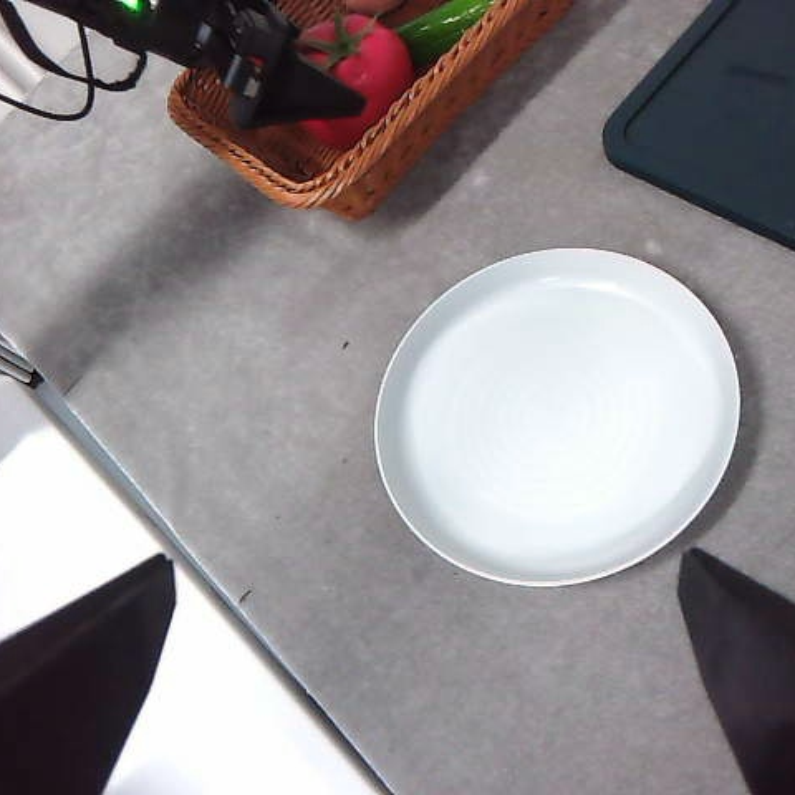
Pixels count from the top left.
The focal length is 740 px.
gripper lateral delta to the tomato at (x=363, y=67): Left: 3.9 cm.
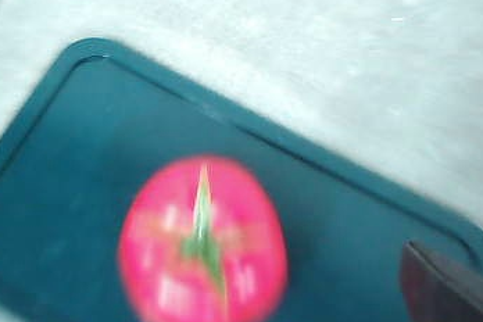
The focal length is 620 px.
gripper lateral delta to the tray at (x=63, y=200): Left: 5.8 cm.
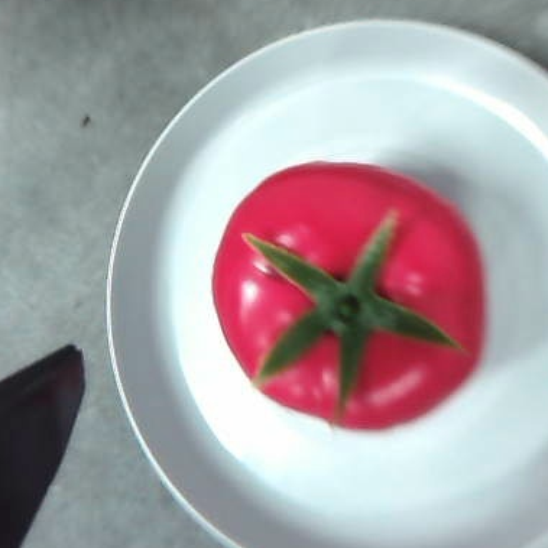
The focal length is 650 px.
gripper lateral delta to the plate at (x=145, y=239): Left: 6.8 cm.
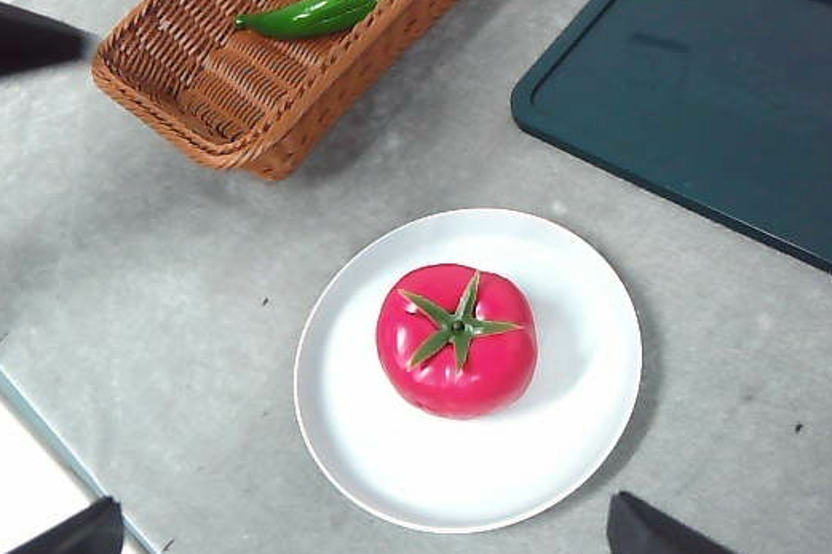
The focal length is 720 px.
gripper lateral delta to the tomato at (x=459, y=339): Right: 4.3 cm.
